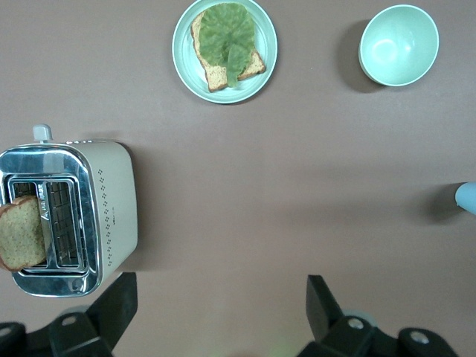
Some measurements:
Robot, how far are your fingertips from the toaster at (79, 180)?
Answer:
14.3 in.
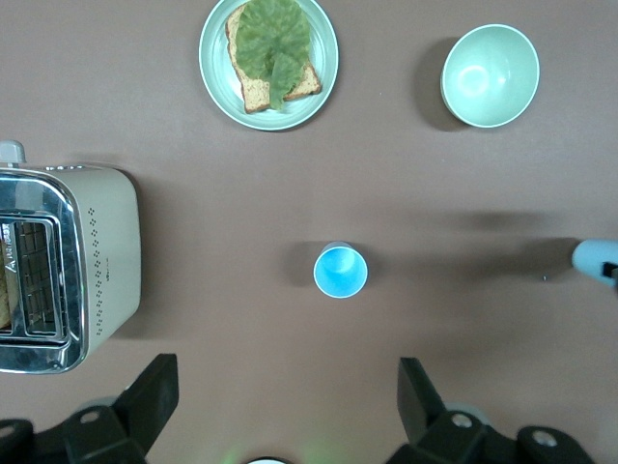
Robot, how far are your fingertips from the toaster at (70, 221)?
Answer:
14.9 in.
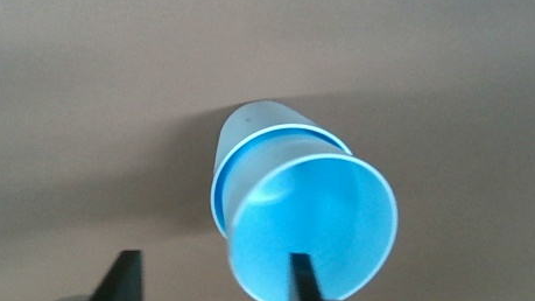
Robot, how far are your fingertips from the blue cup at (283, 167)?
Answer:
2.1 in.
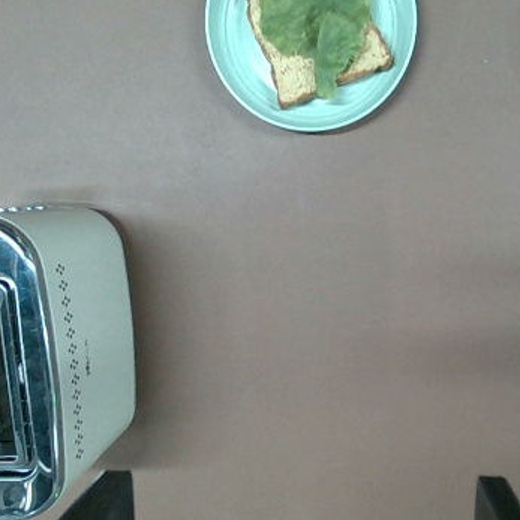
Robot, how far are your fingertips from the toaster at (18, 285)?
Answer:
14.4 in.
